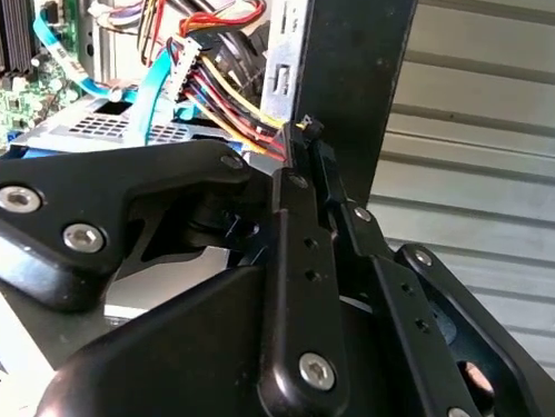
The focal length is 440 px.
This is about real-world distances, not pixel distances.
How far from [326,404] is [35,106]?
346mm

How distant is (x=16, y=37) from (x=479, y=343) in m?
0.345

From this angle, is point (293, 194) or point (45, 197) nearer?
point (45, 197)

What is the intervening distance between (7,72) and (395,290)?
328 millimetres

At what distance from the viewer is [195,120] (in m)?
0.260

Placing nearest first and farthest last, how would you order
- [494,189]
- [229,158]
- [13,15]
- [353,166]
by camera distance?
[229,158] < [353,166] < [13,15] < [494,189]

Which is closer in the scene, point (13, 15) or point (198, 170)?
point (198, 170)

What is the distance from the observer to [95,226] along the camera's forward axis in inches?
2.94

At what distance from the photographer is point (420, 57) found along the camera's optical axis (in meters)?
0.329

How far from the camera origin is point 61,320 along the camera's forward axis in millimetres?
69

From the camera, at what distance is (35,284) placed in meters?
0.067

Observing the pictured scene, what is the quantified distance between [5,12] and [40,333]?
0.319m

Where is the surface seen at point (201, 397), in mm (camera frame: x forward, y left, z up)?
(61, 10, -26)

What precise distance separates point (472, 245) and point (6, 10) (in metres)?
0.422

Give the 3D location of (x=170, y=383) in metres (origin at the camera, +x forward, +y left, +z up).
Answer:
(0.061, 0.015, -0.024)

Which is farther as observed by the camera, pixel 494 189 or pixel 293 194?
pixel 494 189

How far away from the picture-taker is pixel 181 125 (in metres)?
0.252

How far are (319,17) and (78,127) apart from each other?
14.5 cm

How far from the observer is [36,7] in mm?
291

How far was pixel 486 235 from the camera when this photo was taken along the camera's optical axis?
1.319 feet

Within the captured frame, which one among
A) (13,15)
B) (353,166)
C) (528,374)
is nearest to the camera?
(528,374)

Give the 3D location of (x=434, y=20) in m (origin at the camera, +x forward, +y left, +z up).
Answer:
(0.316, -0.114, 0.137)

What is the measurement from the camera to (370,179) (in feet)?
0.593
